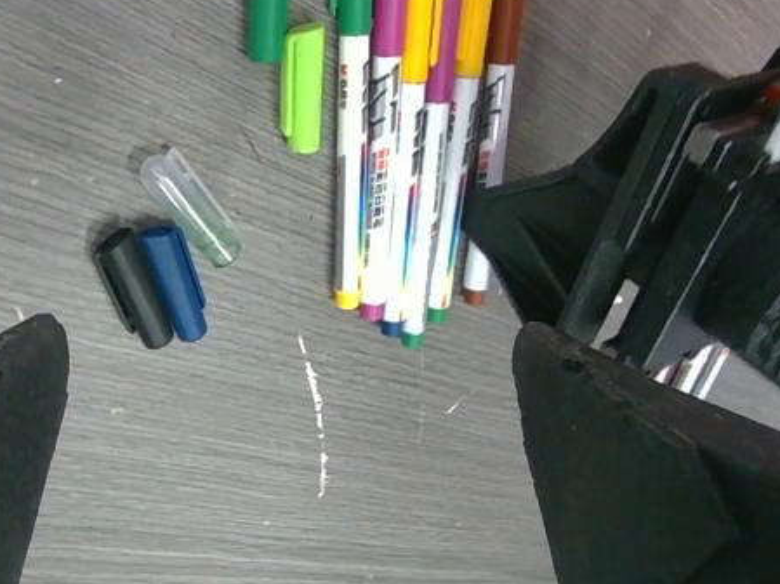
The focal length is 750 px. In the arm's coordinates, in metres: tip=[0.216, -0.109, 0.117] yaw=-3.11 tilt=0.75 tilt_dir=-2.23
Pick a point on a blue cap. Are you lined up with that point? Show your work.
Blue cap: at (164, 245)
Spot straight below the gripper: (120, 208)
Gap right in the picture ≈ 0.011 m
Gap up in the picture ≈ -0.011 m
Picture right, in the arm's axes = (cos(yaw), sin(yaw)) = (cos(-3.11), sin(-3.11)) = (-1.000, -0.032)
Picture up, in the arm's axes = (-sin(yaw), cos(yaw)) = (0.032, -1.000)
Move = gap right * picture right + gap up * picture up = 0.011 * (-1.000, -0.032) + (-0.011) * (0.032, -1.000) = (-0.011, 0.011) m
Goal = tip + move = (0.216, -0.109) + (-0.011, 0.011) = (0.205, -0.098) m
Distance to move = sqrt((-0.011)^2 + 0.011^2) = 0.016 m
Lined up (within 0.02 m)? 0.016 < 0.02, so yes
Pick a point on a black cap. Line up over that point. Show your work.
Black cap: at (124, 268)
Spot straight below the gripper: (120, 208)
Gap right in the picture ≈ -0.003 m
Gap up in the picture ≈ -0.017 m
Picture right, in the arm's axes = (cos(yaw), sin(yaw)) = (cos(-3.11), sin(-3.11)) = (-1.000, -0.032)
Picture up, in the arm's axes = (-sin(yaw), cos(yaw)) = (0.032, -1.000)
Move = gap right * picture right + gap up * picture up = -0.003 * (-1.000, -0.032) + (-0.017) * (0.032, -1.000) = (0.002, 0.017) m
Goal = tip + move = (0.216, -0.109) + (0.002, 0.017) = (0.218, -0.092) m
Distance to move = sqrt(0.002^2 + 0.017^2) = 0.017 m
Lined up before moving (within 0.02 m)? 0.017 < 0.02, so yes
